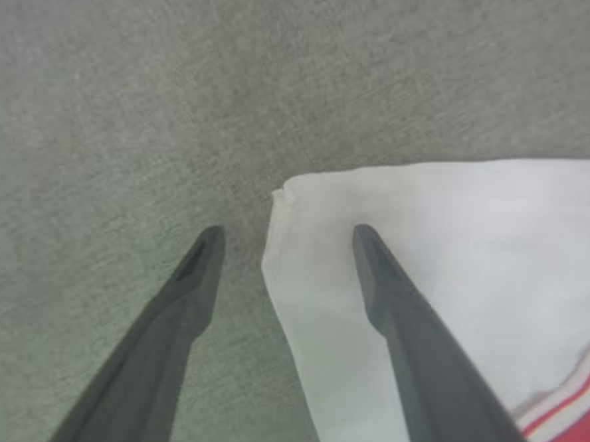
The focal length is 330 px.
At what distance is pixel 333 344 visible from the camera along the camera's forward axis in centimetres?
11.5

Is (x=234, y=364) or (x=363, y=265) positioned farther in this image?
(x=234, y=364)

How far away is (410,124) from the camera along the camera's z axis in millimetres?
107

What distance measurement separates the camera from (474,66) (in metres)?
0.10

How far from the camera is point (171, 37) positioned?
0.349ft

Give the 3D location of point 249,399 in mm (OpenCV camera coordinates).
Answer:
(-16, 64, 117)

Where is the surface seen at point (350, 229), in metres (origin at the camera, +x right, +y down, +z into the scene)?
(0.019, 0.003, 0.111)

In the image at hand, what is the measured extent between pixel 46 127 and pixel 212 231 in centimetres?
6.9

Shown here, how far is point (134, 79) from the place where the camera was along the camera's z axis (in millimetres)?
107

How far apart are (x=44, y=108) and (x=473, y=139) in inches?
5.77

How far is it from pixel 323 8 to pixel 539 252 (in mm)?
113

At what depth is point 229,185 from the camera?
109 mm

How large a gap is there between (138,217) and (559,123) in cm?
14.9

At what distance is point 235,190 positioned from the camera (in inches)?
4.31

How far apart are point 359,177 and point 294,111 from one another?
0.103 feet

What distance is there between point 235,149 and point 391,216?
0.187 ft

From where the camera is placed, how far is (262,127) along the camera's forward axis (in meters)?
0.11

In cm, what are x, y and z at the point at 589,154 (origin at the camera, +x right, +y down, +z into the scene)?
(10.5, -2.4, 10.9)

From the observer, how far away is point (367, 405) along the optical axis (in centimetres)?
11.8
